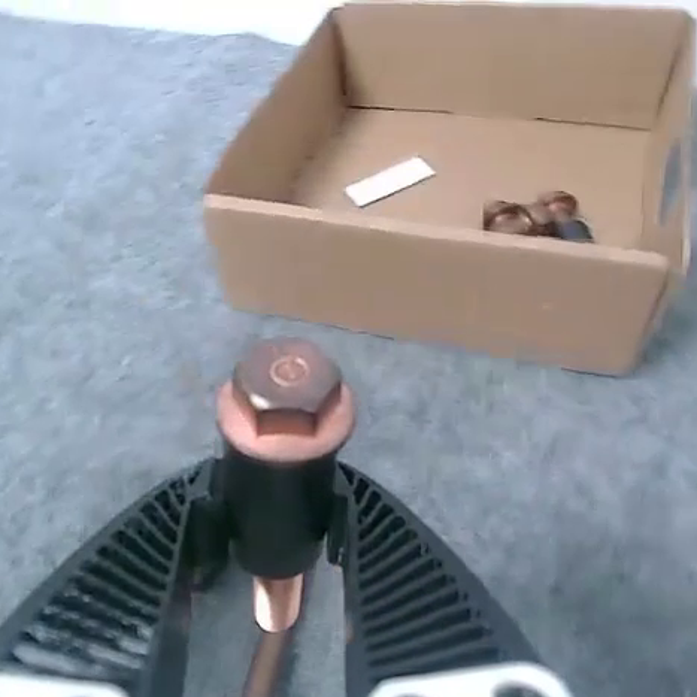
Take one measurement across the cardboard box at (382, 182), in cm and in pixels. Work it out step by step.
Physical size ≈ 19.8 cm
Edges: (211, 177), (687, 193)
Size in pixels = √((687 − 211)² + (193 − 177)²) = 476 px
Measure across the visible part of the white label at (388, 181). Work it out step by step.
Physical size ≈ 4.9 cm
Edges: (351, 198), (428, 164)
Size in pixels = √((428 − 351)² + (198 − 164)²) = 84 px
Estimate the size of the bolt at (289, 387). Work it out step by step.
Physical size ≈ 1.8 cm
Edges: (233, 387), (341, 387)
Size in pixels = 341 − 233 = 108 px
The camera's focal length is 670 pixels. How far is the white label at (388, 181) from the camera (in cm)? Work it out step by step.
Depth = focal length × physical size / size in pixels = 670 × 4.9 / 84 = 39.1 cm
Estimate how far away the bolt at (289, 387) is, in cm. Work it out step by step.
Depth = focal length × physical size / size in pixels = 670 × 1.8 / 108 = 11.2 cm
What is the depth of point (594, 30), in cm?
35.5
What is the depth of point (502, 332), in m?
0.28
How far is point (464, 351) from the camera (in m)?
0.30
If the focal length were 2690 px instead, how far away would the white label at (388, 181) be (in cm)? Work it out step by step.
Depth = focal length × physical size / size in pixels = 2690 × 4.9 / 84 = 156.9 cm
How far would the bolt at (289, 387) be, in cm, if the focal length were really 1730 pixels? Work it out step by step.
Depth = focal length × physical size / size in pixels = 1730 × 1.8 / 108 = 28.8 cm
